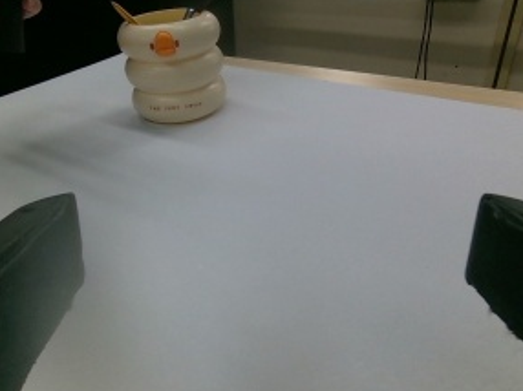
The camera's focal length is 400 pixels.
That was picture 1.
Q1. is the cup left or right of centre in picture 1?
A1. Left.

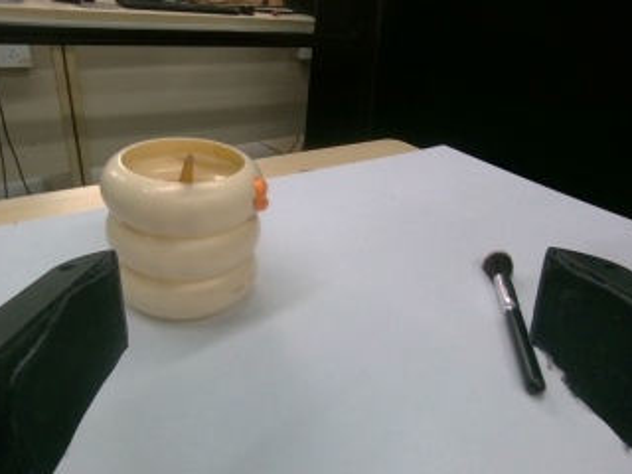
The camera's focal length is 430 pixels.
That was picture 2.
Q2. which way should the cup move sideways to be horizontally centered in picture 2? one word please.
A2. Right.

